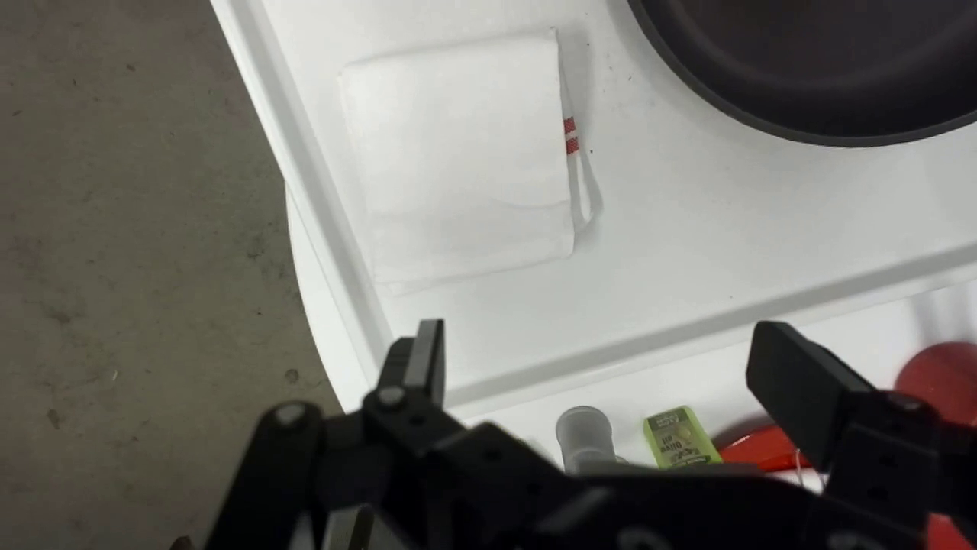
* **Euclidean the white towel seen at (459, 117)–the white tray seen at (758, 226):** 23.1 centimeters
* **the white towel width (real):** 15.7 centimeters
